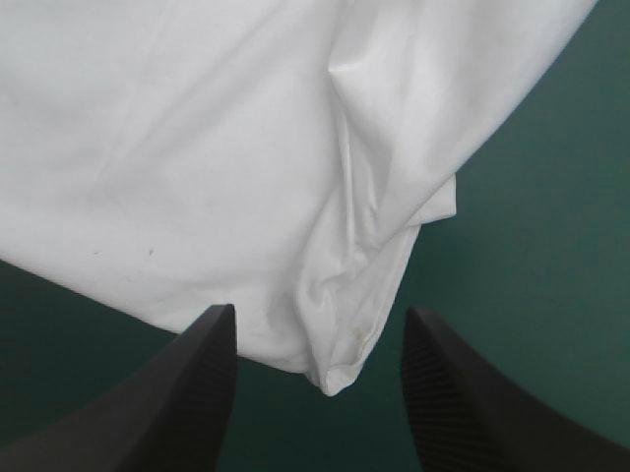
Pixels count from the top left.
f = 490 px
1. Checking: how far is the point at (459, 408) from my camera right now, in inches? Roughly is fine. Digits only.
3
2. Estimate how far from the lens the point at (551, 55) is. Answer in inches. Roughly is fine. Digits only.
8
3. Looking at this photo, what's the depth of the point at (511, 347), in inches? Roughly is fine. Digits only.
9
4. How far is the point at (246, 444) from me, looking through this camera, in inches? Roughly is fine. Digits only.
9
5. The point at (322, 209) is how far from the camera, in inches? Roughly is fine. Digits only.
9
